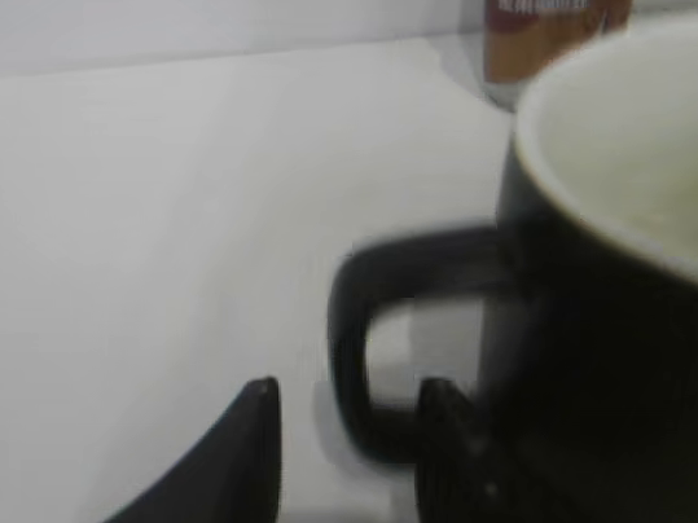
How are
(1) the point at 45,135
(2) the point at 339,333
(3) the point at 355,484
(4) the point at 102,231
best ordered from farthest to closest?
(1) the point at 45,135
(4) the point at 102,231
(3) the point at 355,484
(2) the point at 339,333

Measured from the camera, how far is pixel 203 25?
35.4 centimetres

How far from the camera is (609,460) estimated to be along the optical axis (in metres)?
0.099

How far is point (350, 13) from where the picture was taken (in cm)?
34.5

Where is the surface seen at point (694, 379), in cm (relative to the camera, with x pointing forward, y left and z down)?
(8.3, -4.4, 1.5)

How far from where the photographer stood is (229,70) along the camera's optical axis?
345mm

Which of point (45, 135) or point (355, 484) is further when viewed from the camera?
point (45, 135)

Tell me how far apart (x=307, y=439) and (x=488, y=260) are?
7.7 cm

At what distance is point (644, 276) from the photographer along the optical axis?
0.266 feet

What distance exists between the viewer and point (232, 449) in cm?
9.0

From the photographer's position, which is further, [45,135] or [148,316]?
[45,135]

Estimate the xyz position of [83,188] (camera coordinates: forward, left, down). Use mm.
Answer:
(267, 112, -31)

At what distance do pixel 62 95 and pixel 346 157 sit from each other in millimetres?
185

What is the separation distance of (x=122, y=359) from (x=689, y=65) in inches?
6.37

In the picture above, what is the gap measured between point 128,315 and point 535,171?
0.486 ft

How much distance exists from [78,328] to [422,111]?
0.553 feet

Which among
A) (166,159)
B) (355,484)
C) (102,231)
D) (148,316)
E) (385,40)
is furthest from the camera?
(385,40)

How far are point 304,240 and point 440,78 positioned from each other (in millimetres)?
131

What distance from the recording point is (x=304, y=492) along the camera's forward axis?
0.482 ft

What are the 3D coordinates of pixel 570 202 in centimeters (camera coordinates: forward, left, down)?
(8.9, -3.0, -0.8)

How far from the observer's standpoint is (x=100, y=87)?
0.350m

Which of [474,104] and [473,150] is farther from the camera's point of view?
[474,104]

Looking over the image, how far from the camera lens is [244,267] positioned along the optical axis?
8.40 inches
